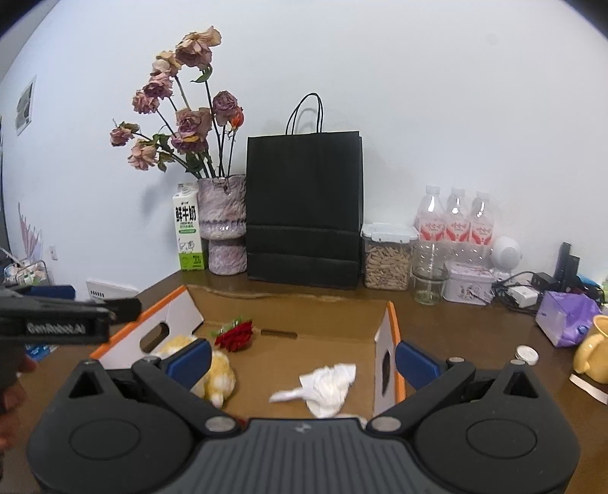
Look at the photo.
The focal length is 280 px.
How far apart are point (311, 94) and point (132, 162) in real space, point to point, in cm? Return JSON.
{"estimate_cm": 43.1}
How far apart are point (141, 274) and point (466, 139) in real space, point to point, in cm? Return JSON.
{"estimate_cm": 110.6}
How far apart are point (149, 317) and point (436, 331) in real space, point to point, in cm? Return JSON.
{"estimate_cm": 44.2}
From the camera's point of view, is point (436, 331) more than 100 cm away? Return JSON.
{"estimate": false}
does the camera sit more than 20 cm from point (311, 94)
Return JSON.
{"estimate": true}
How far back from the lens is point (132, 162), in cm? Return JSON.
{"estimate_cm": 50.9}
